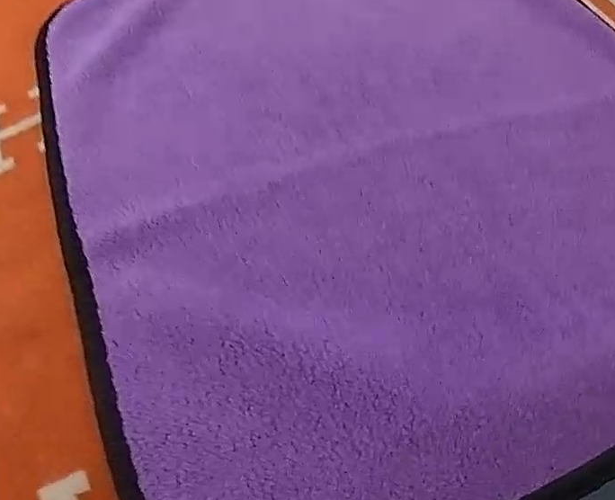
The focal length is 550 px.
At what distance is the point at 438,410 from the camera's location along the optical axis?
0.15 m

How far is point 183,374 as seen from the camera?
0.494 feet

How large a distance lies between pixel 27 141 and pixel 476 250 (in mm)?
179

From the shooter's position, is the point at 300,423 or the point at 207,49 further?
the point at 207,49

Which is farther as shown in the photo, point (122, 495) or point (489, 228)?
point (489, 228)

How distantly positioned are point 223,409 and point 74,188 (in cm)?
10.0

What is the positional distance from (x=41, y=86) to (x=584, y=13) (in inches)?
11.08

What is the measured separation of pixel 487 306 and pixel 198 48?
0.16 metres

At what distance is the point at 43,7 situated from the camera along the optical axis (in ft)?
0.88

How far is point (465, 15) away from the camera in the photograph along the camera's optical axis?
0.818 ft

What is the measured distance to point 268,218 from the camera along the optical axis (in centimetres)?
18.0

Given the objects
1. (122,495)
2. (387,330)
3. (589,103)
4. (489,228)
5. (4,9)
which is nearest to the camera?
(122,495)

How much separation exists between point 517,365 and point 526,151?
0.09 meters

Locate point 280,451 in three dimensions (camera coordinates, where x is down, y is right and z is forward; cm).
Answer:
(5.3, -0.7, 14.0)

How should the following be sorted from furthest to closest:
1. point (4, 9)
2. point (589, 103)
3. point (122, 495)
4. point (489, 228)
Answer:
point (4, 9) → point (589, 103) → point (489, 228) → point (122, 495)

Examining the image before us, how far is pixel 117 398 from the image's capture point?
0.15 meters

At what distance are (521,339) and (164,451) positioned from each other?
0.360ft

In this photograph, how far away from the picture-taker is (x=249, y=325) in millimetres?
159

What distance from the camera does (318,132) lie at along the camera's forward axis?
201 millimetres

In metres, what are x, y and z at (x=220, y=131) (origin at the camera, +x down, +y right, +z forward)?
(-0.044, -0.031, 0.201)

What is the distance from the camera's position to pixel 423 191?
187 millimetres

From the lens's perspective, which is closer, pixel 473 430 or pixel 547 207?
pixel 473 430

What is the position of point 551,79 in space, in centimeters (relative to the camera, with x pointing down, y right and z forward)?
(-8.2, 10.9, 22.7)
